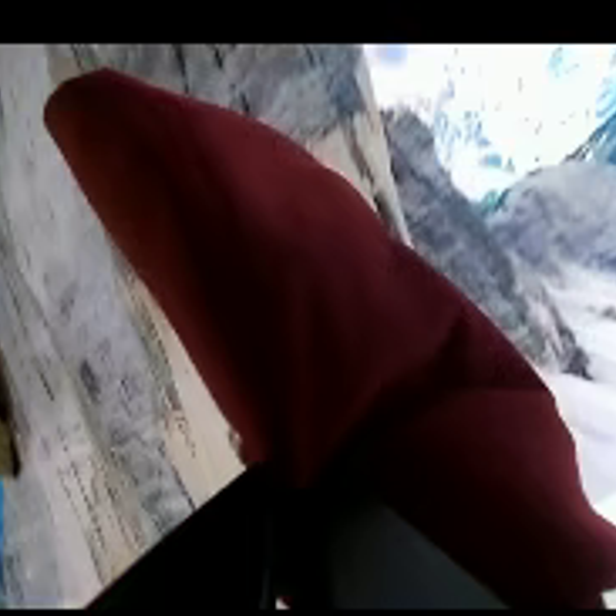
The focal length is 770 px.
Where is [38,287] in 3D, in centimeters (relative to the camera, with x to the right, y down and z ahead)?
(-21.8, -1.7, 62.1)

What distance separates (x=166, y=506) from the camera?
1.785 feet

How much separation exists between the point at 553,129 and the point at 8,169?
0.455 metres

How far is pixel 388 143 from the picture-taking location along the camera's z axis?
14.91 inches

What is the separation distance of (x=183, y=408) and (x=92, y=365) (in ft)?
0.353

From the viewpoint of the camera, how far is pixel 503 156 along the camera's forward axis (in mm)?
343

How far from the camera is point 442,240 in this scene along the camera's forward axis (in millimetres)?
368

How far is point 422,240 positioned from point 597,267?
3.25 inches

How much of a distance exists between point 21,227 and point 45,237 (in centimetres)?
3.6

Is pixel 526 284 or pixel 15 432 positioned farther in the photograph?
pixel 15 432

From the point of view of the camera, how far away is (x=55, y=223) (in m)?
0.591

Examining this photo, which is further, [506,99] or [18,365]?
[18,365]

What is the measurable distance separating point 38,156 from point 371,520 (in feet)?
1.763

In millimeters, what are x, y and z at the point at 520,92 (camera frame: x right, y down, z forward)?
(89, -90, 336)

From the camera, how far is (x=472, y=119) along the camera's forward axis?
1.150 ft

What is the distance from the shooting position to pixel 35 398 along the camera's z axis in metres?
0.650

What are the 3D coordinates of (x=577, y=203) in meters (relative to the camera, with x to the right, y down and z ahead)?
(0.110, -0.042, 0.326)

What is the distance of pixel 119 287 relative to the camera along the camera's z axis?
1.799 ft

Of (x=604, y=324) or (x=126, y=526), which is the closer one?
(x=604, y=324)

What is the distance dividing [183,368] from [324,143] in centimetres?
18.9

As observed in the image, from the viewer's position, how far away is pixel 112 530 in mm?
597
